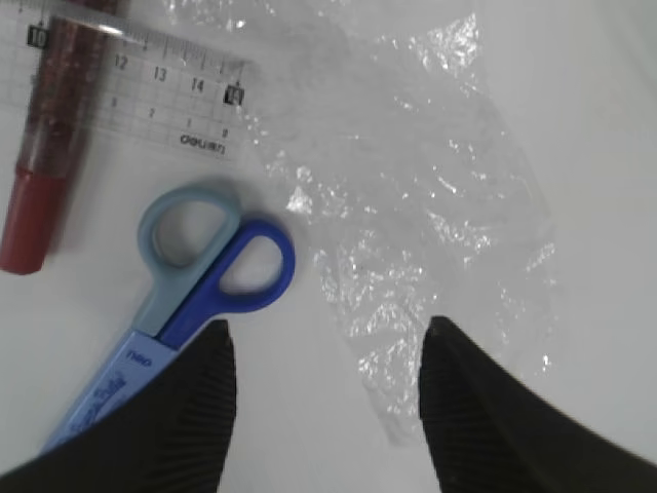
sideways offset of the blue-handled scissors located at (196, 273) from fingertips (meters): left 0.04
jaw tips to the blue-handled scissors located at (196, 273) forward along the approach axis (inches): 2
